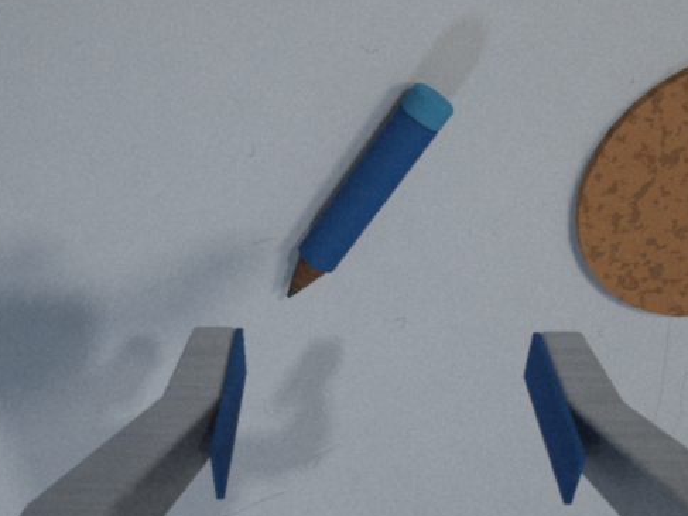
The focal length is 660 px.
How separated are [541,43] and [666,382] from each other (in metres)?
0.158

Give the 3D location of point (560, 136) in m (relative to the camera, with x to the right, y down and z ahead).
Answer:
(0.071, -0.040, 0.215)

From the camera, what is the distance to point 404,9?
0.629ft

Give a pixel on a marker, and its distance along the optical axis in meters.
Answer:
(370, 184), 0.207 meters

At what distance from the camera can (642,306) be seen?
0.249 m

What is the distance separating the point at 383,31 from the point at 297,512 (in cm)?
22.4

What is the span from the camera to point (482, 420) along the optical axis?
285 mm

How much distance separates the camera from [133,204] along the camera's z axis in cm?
22.4

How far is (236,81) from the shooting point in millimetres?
202

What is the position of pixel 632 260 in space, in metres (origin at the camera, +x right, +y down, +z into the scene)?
(0.103, 0.001, 0.238)

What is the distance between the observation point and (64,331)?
0.253m

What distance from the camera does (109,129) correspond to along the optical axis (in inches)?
8.24

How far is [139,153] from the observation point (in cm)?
21.4

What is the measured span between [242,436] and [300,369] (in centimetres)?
4.5
